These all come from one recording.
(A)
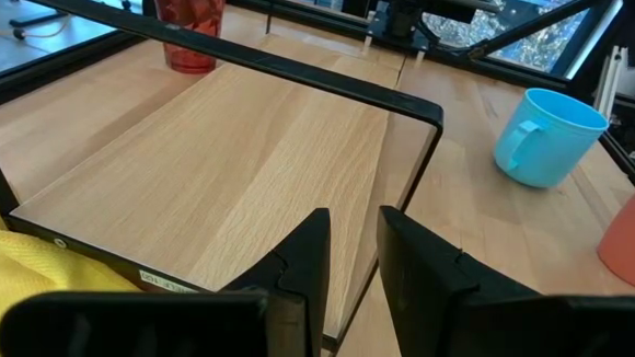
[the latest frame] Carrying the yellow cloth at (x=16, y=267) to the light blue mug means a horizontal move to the right in the frame.
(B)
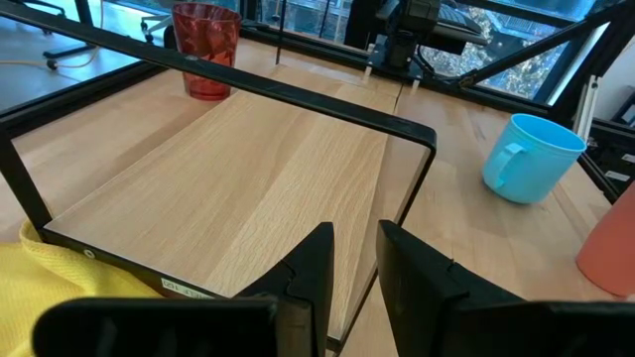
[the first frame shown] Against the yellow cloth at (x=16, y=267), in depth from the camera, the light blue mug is farther.
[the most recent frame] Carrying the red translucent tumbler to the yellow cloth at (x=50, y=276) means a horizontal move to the left in the frame.
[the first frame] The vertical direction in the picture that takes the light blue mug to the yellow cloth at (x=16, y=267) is down.
